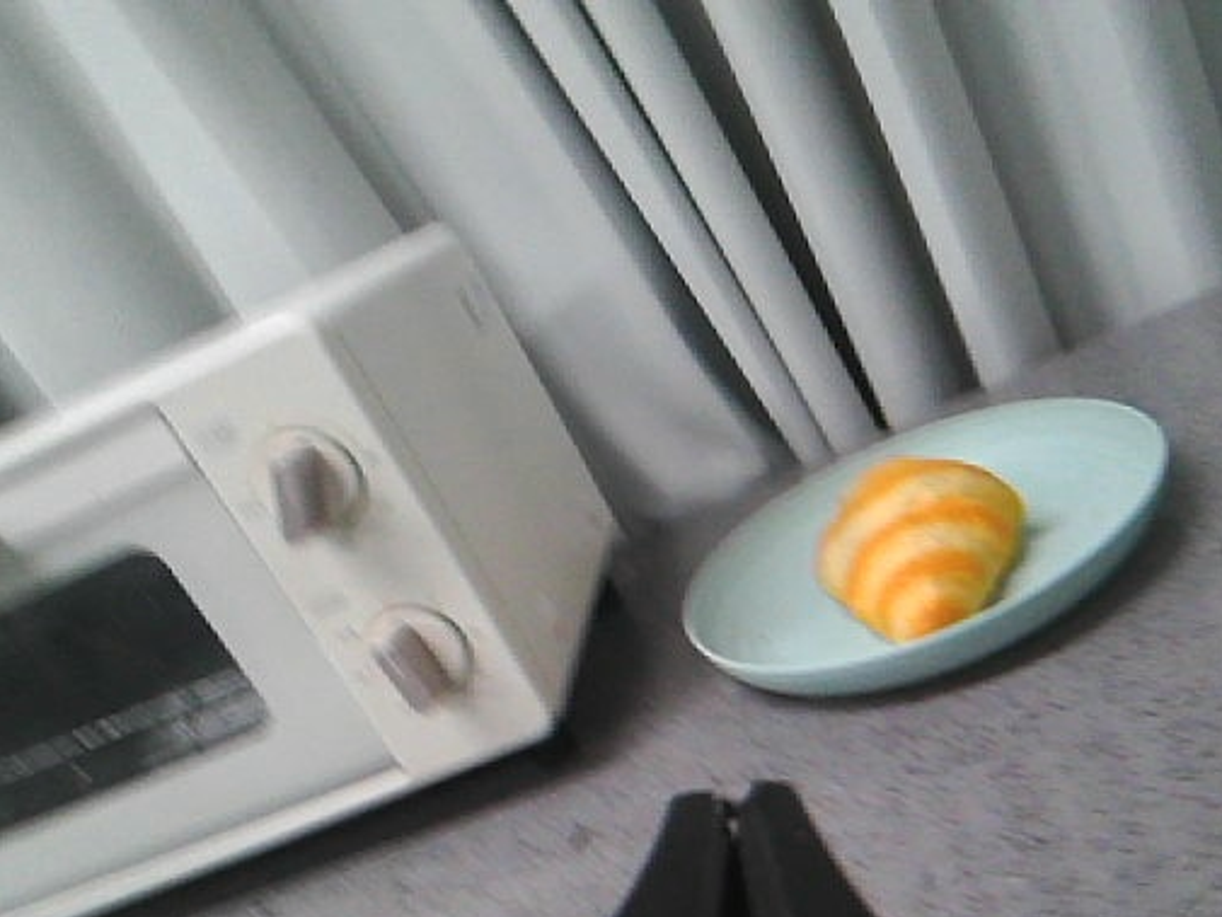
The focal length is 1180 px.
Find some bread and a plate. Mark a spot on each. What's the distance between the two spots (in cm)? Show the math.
Bread: at (920, 545), depth ≈ 42.8 cm
Plate: at (1082, 460), depth ≈ 49.3 cm
Offset across the image ≈ 8.5 cm
Depth offset = 49.3 - 42.8 = 6.5 cm
Distance = √(offset across the image² + depth offset²) = √(8.5² + 6.5²) = 10.7 cm
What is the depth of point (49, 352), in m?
0.664
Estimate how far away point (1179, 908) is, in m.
0.279
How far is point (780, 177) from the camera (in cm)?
65.8
